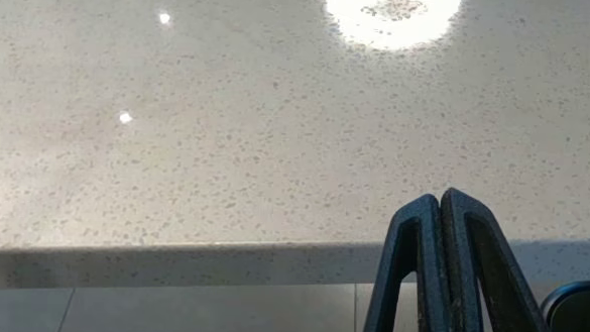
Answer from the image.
Q1. Camera distance of the surface at column 349, row 148? Reply in plain English.
A1. That's 41.1 cm.

Q2. Depth comparison between the surface at column 272, row 313 and the surface at column 533, row 3: which is farther? Reply in plain English.
A2. I think the surface at column 272, row 313.

Q3. What's the camera-distance offset of the surface at column 217, row 317 beyond the surface at column 41, row 38? Reply in plain English.
A3. Around 74.6 cm, I think.

Q4. Has the surface at column 398, row 172 got more than 30 cm of space between it and the camera?
A4. yes

Q5. What is the distance between the surface at column 272, row 313 and the surface at column 398, row 172, measured point to point? Reply in plain English.
A5. About 93.6 cm.

